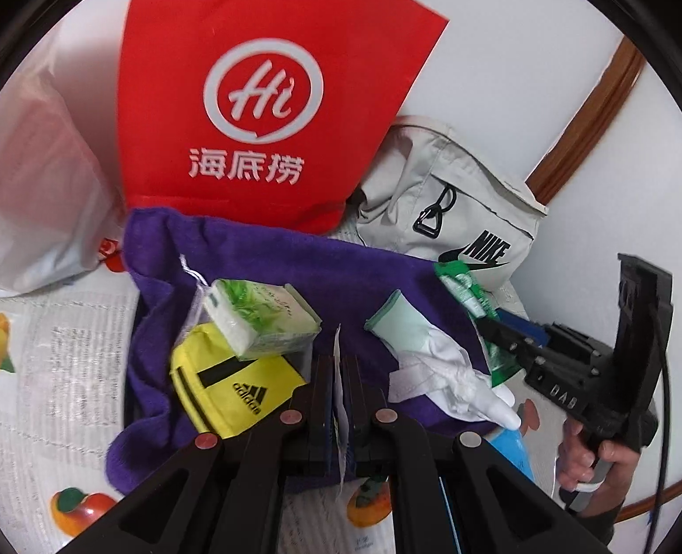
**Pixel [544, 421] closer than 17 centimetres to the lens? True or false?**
False.

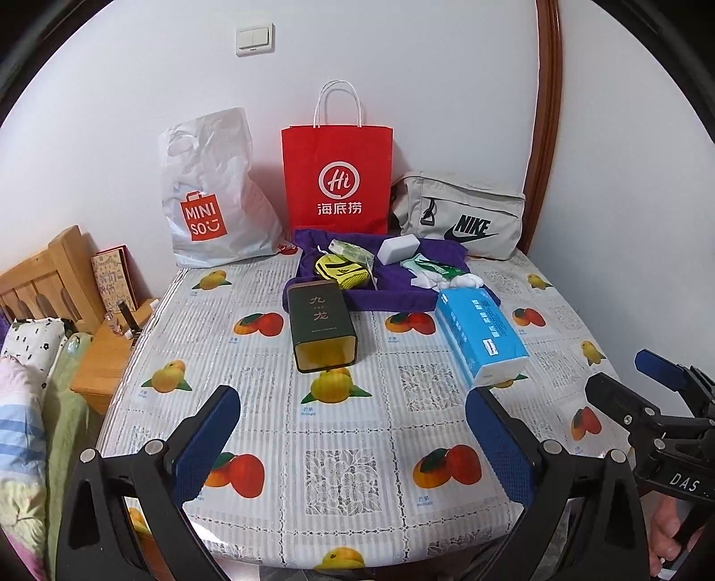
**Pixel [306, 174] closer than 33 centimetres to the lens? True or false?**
False.

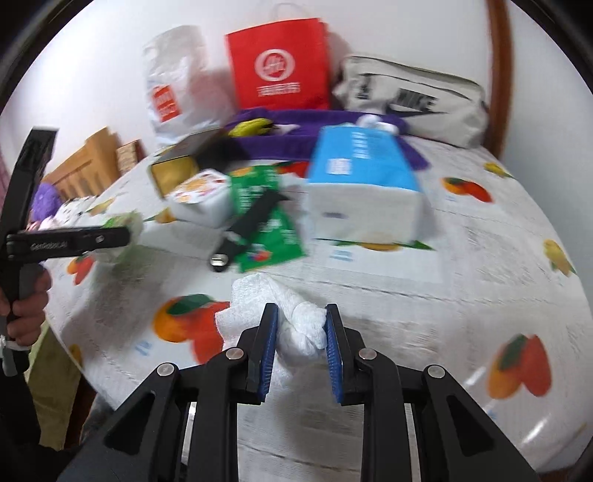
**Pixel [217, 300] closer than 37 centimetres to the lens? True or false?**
True.

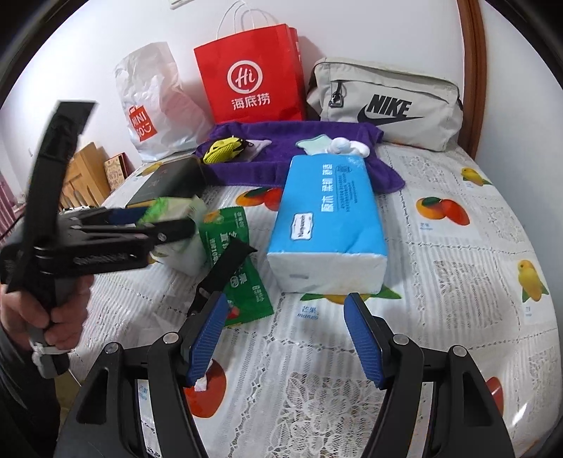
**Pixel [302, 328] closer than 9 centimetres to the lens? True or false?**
False.

